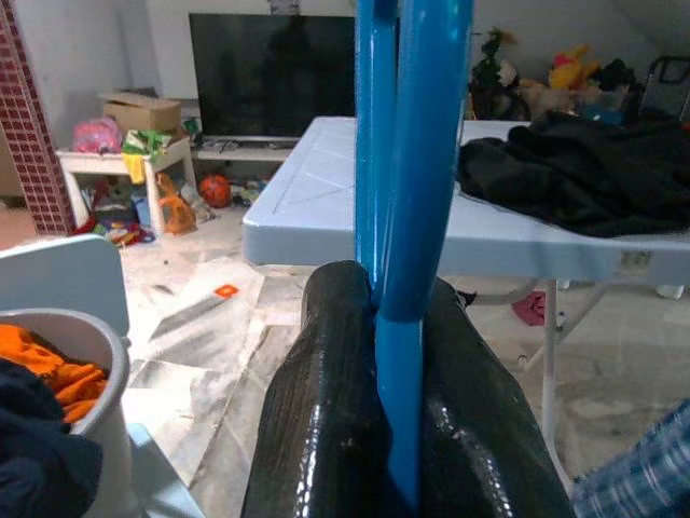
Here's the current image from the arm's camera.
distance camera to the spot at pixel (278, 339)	146.3 centimeters.
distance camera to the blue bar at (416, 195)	5.9 centimeters.
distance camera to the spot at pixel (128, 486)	58.9 centimeters.
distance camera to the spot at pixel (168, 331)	148.0 centimeters.
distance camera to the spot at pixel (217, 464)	103.2 centimeters.
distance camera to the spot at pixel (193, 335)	146.5 centimeters.
